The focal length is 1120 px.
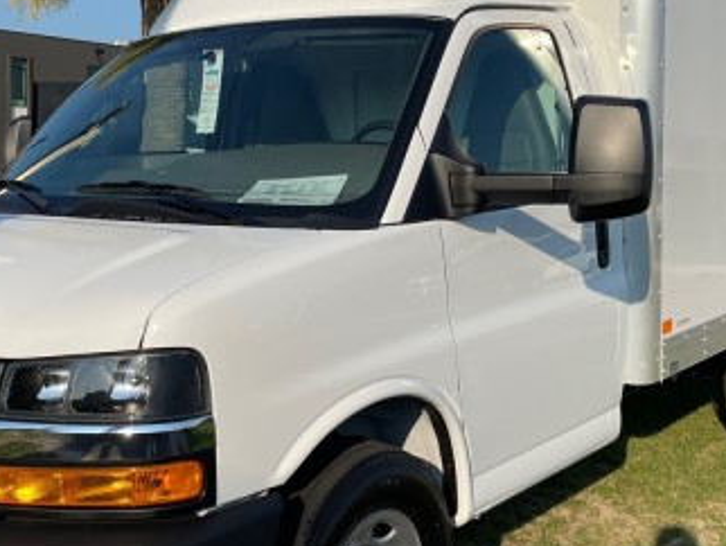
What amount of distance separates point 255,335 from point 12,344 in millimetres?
594

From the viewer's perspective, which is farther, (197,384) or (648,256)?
(648,256)

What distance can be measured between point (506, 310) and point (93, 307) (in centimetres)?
156

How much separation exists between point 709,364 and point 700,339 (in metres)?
1.76

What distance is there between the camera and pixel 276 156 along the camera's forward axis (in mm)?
3667

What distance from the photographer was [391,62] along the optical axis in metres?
3.67

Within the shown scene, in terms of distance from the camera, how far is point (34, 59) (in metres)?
28.3

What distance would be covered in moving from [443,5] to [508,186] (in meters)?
0.74

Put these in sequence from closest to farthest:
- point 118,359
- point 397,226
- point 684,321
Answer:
1. point 118,359
2. point 397,226
3. point 684,321

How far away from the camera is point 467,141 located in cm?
369

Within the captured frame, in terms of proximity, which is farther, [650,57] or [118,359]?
[650,57]

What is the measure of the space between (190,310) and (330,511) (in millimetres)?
727

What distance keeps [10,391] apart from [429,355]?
1279 mm

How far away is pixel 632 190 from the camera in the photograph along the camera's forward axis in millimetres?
3354

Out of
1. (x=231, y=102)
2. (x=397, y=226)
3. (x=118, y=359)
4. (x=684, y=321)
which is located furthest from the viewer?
(x=684, y=321)

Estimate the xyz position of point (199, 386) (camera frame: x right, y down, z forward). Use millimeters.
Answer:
(-396, 275, 2706)

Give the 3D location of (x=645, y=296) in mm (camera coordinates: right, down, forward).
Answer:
(1106, 92, 4421)

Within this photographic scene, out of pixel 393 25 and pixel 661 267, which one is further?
pixel 661 267

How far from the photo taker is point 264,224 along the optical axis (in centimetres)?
327

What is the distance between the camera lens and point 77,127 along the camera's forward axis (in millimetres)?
4179

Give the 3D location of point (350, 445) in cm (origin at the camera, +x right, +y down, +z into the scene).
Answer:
(-4, 50, 328)

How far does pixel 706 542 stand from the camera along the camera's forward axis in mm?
4997

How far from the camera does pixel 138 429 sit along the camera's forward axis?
2.64 m
